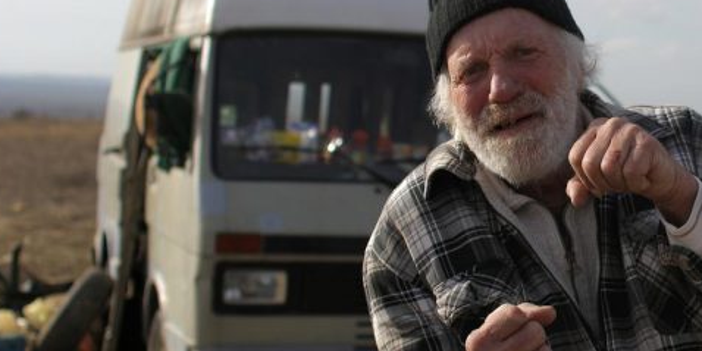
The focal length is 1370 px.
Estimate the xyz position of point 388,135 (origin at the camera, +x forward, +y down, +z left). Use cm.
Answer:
(716, -21, -20)

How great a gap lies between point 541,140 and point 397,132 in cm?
488

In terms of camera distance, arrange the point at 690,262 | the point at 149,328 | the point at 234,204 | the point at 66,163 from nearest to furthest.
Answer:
the point at 690,262 → the point at 234,204 → the point at 149,328 → the point at 66,163

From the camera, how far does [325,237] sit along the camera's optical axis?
22.5ft

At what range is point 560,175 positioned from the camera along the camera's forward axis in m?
2.34

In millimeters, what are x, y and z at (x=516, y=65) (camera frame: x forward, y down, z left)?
(2313, -186, -279)

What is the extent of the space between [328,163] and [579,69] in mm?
4662

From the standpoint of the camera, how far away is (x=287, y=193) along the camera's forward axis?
6.85m

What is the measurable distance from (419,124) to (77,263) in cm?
851

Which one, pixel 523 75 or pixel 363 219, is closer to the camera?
pixel 523 75

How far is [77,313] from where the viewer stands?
895 centimetres

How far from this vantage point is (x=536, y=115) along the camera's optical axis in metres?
2.31

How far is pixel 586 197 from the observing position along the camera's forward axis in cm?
203

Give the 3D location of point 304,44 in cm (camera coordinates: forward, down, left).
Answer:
(719, -68, 24)

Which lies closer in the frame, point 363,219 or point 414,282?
point 414,282

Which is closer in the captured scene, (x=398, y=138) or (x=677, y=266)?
(x=677, y=266)

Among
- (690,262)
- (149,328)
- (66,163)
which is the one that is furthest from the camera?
(66,163)

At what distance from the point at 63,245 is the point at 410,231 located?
14583mm

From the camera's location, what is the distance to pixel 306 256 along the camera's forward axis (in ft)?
22.4

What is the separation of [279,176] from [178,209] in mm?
717

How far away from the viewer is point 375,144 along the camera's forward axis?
717 cm

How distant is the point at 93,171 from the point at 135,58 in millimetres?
20136

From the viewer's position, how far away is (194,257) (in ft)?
22.6
